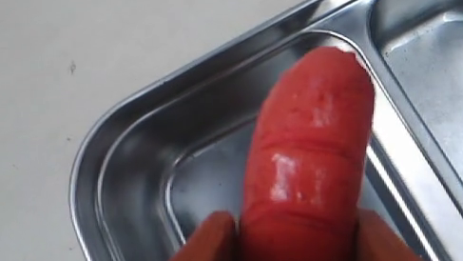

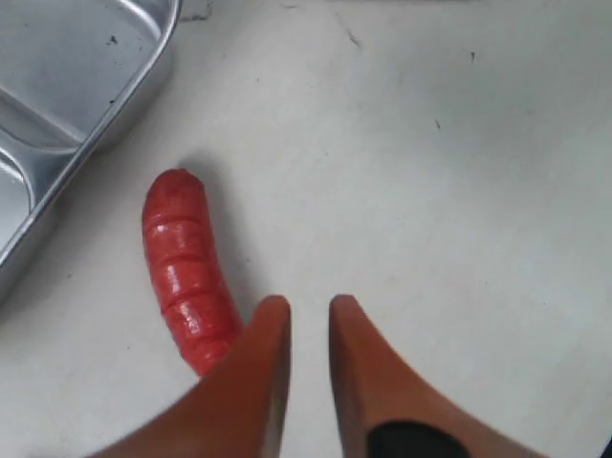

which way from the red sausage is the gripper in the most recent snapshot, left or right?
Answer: Right.
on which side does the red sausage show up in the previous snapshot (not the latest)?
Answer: Right.
